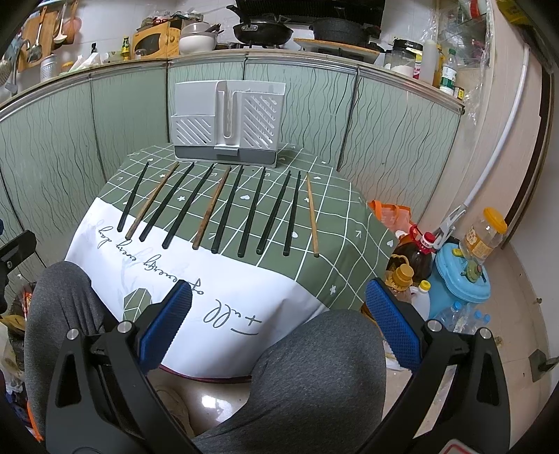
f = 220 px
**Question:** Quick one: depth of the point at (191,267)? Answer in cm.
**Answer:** 23.2cm or so.

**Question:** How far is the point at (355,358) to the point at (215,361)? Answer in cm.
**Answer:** About 14.3cm apart.

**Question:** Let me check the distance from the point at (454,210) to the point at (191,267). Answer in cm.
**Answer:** Roughly 80.8cm.

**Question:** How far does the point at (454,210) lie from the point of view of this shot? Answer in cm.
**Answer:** Somewhere near 57.2cm.

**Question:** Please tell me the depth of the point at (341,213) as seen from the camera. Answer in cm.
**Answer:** I'd estimate 34.9cm.

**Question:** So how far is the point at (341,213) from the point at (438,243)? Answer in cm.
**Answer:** Just about 56.9cm.

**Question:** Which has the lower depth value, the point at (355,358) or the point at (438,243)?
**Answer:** The closer one is the point at (355,358).

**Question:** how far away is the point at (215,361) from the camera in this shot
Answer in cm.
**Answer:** The camera is 18.0cm from the point at (215,361).

